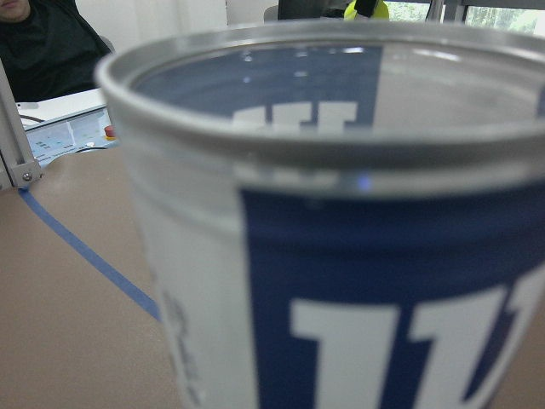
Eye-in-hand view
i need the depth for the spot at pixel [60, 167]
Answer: 0.494m
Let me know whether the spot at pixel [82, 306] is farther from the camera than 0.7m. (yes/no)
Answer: No
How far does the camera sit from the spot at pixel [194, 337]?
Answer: 0.114m
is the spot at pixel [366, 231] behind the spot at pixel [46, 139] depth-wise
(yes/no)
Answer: No
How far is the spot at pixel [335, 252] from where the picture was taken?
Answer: 0.086m
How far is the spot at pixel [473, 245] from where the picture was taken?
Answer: 0.098m
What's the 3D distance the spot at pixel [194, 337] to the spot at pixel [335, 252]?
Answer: 0.053m
